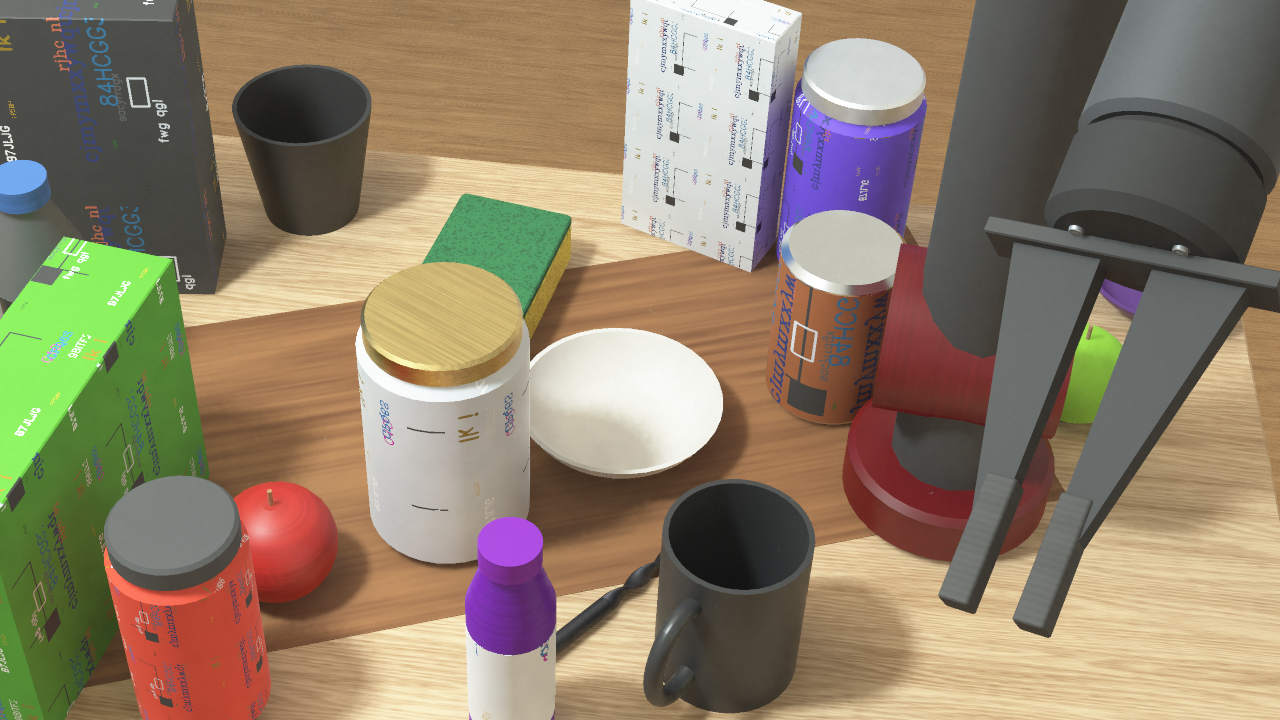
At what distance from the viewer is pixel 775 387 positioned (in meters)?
1.117

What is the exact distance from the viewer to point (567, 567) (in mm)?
1028

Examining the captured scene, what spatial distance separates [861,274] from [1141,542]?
21.9cm

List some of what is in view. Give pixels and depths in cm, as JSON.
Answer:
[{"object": "jar", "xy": [444, 408], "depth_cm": 93.7}]

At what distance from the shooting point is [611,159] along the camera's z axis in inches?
106.08

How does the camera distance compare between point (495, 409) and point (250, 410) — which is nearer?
point (495, 409)

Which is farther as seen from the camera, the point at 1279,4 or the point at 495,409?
the point at 495,409

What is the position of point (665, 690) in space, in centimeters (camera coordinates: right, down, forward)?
(1.3, 16.3, 92.7)

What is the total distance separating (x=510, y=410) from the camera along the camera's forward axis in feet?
3.160

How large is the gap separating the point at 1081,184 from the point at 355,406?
61.9cm

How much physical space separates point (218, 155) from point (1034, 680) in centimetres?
65.2

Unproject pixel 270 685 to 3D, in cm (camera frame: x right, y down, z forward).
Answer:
(-18.7, 16.5, 95.3)

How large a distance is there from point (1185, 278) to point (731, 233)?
63.6 cm

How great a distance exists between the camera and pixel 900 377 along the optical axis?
97.2 cm

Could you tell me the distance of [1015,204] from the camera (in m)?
0.872

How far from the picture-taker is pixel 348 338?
115.3 cm

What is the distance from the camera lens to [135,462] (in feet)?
3.155

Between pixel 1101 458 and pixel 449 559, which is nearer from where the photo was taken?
pixel 1101 458
